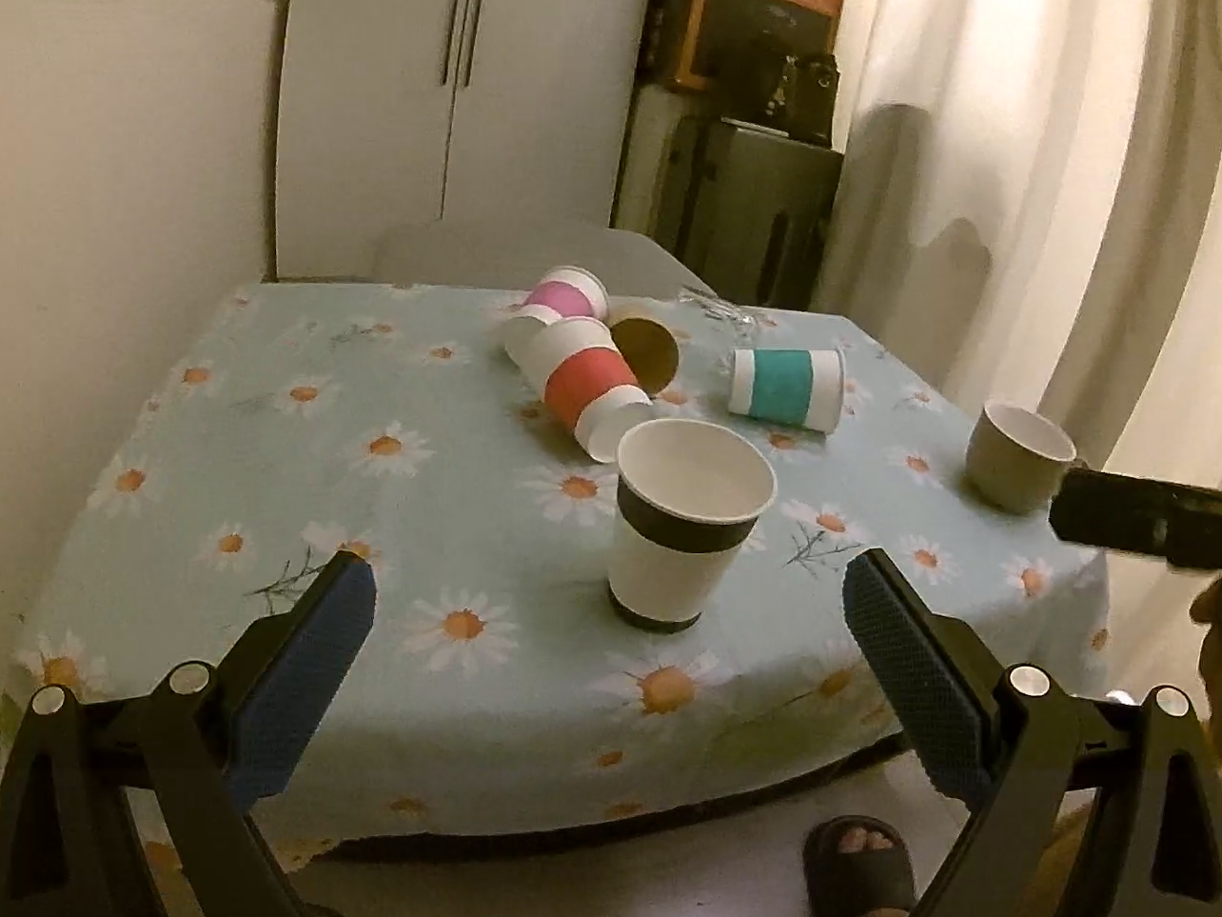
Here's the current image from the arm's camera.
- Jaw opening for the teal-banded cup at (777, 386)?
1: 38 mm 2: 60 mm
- 2
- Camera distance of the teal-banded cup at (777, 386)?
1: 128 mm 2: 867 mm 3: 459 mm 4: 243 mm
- 3
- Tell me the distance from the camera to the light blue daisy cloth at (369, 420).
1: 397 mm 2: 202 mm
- 1
